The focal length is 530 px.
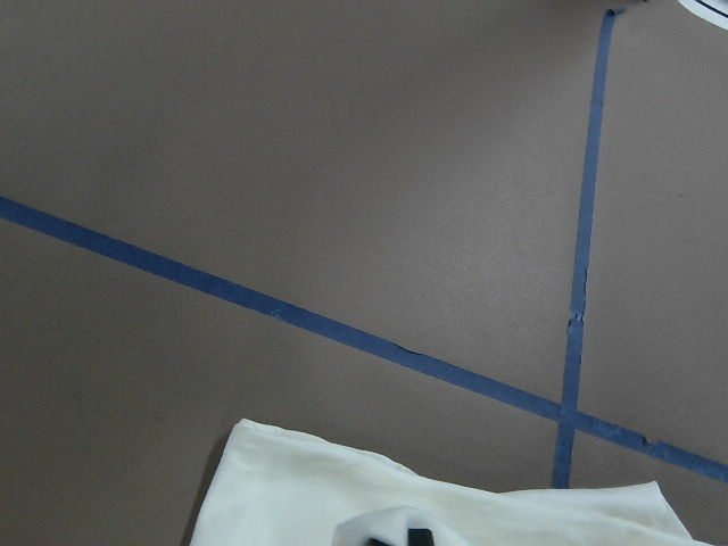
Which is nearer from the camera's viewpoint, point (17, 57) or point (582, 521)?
point (582, 521)

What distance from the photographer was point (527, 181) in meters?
0.344

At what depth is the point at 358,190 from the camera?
1.006 ft

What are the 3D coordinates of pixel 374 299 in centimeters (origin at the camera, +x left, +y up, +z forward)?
(-0.5, -1.3, 28.2)

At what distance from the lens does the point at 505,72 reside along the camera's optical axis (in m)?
0.380

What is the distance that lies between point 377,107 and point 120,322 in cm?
19.9

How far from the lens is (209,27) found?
12.85 inches

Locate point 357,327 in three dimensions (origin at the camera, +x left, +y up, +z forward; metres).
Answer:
(0.004, -0.026, 0.274)

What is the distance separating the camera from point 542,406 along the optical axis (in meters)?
0.284

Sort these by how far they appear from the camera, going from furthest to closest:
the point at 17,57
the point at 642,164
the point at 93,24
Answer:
the point at 642,164 > the point at 93,24 > the point at 17,57

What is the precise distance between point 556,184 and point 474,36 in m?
0.128

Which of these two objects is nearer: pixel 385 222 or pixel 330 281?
pixel 330 281

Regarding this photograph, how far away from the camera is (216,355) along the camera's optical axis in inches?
9.85

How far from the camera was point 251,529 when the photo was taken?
223 millimetres

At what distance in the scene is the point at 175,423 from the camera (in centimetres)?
23.4

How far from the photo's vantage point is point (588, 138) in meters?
0.376

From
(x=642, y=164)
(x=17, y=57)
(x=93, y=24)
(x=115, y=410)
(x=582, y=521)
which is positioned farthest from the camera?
(x=642, y=164)

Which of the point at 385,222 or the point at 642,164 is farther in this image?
the point at 642,164

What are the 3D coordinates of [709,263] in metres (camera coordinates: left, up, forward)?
(-0.236, 0.009, 0.361)

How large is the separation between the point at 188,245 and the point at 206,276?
2.0 cm

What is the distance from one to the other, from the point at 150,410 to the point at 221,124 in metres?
0.161

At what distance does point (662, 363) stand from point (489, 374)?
0.117m

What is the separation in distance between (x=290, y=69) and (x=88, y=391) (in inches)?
8.58
